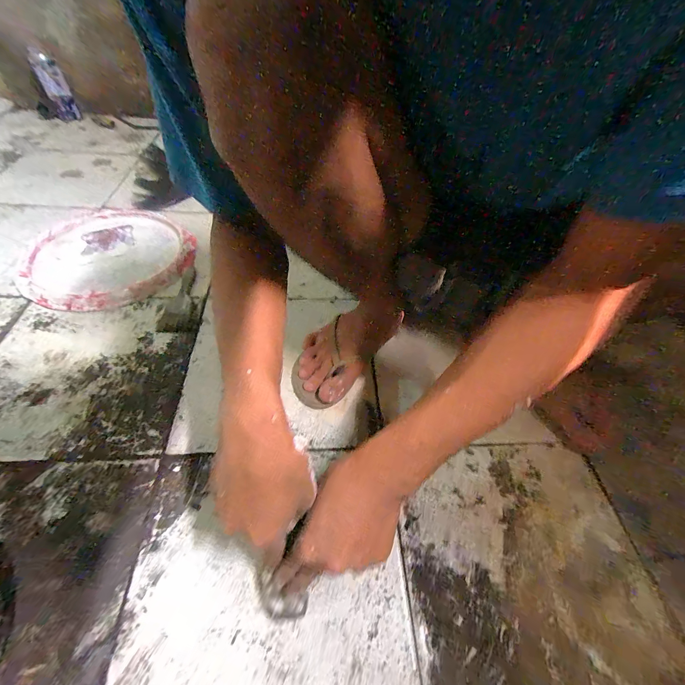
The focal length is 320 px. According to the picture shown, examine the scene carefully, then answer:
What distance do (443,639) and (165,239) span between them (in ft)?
2.654

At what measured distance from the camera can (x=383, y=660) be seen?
0.320m

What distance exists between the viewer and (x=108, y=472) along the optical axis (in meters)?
0.406

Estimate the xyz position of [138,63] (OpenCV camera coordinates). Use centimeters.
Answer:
(-66.1, -90.3, 103.3)

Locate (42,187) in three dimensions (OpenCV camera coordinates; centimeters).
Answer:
(-76.6, -39.6, 81.6)

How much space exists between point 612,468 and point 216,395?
575mm

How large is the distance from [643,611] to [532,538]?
0.120 metres

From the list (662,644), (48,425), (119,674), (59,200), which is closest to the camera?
(119,674)

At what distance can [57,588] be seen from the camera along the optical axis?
1.085 ft

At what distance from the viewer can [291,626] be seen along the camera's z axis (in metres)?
0.331

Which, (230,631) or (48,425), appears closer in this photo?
(230,631)

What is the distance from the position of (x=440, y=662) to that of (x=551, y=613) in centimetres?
13.8

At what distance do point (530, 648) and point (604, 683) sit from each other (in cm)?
7.1

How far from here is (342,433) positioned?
1.536 feet

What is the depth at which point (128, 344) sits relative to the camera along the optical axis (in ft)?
1.737

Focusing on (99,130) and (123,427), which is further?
(99,130)

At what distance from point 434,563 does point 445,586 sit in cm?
2.3

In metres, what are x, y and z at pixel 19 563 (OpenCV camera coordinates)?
(-0.343, 0.234, 0.339)

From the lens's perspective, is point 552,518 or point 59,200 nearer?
point 552,518

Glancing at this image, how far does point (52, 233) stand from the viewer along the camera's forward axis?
0.676 metres

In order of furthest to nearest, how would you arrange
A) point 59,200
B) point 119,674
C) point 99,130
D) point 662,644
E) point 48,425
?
point 99,130, point 59,200, point 48,425, point 662,644, point 119,674

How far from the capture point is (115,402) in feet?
1.526

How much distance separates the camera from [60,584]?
33.3cm
